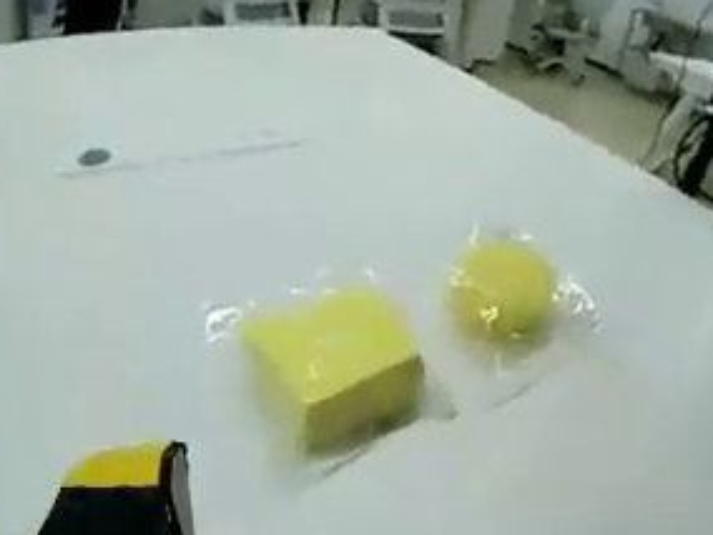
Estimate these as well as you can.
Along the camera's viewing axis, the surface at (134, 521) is 8 cm out.
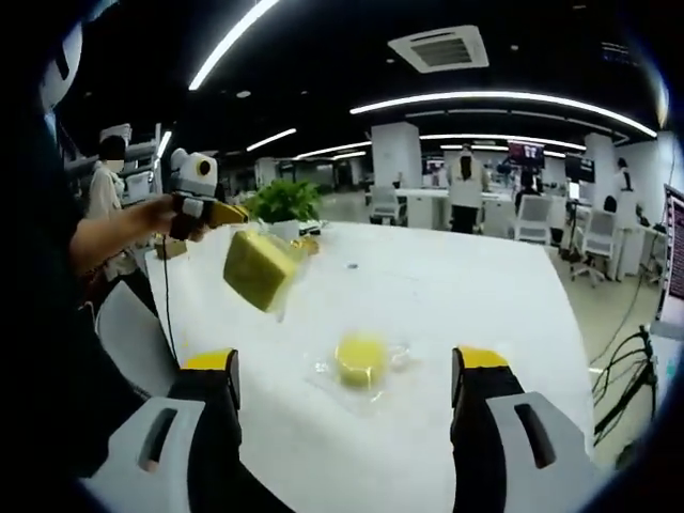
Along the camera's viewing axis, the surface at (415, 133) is 531 cm out.
